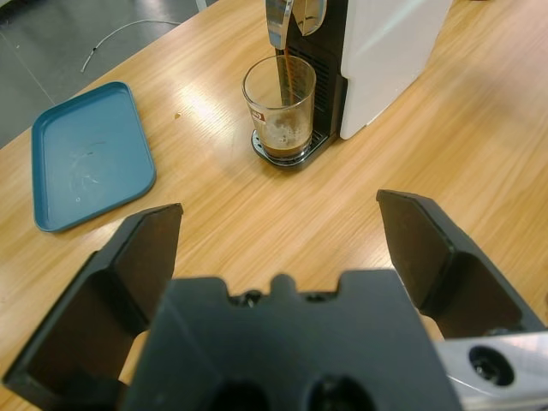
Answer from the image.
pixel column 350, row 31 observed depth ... 20.1 centimetres
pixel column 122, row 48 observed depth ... 174.5 centimetres
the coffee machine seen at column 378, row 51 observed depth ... 24.4 centimetres
